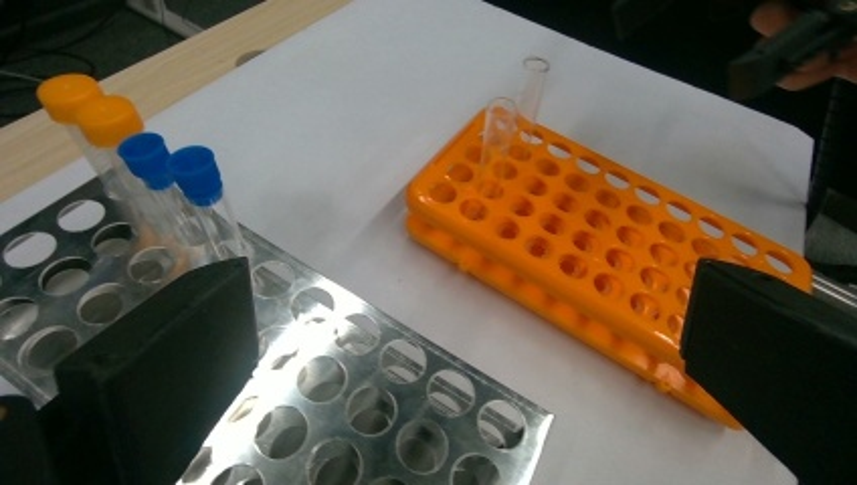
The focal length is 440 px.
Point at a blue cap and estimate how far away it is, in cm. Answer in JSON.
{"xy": [144, 154], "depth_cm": 16.4}
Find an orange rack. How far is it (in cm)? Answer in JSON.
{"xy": [581, 237], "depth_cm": 27.4}
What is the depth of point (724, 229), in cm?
28.9
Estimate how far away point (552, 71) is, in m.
0.461
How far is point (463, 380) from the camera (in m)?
0.182
